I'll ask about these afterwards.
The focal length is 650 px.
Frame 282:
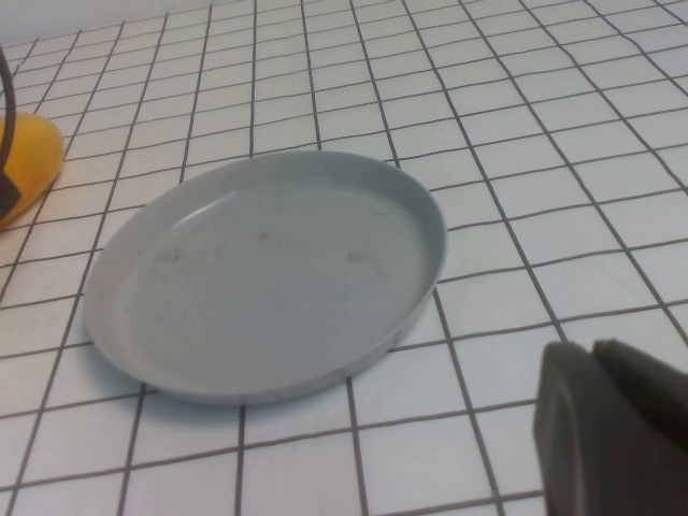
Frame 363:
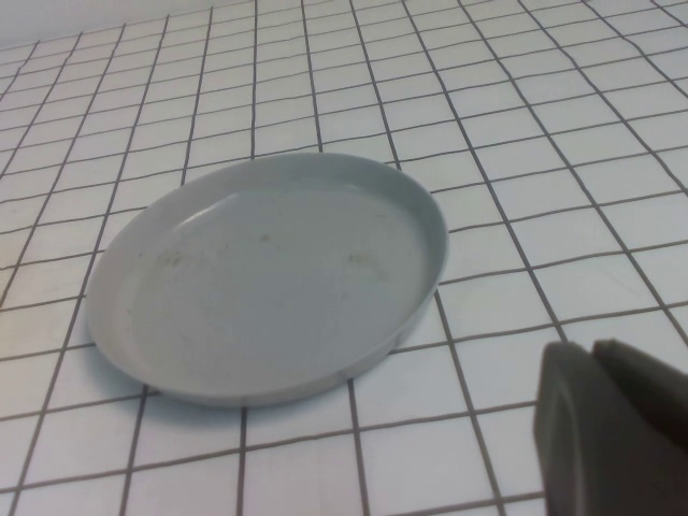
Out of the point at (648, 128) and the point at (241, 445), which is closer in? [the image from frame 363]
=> The point at (241, 445).
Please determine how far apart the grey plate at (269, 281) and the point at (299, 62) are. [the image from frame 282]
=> ~31.0 cm.
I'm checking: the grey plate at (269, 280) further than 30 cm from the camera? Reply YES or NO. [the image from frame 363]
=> YES.
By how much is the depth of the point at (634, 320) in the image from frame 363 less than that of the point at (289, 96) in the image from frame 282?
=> 24.9 cm.
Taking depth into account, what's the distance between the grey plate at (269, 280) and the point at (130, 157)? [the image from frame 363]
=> ~22.4 cm.
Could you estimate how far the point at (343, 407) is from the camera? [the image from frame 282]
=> ~29.3 cm.
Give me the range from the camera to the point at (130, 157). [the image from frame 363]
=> ~52.6 cm.
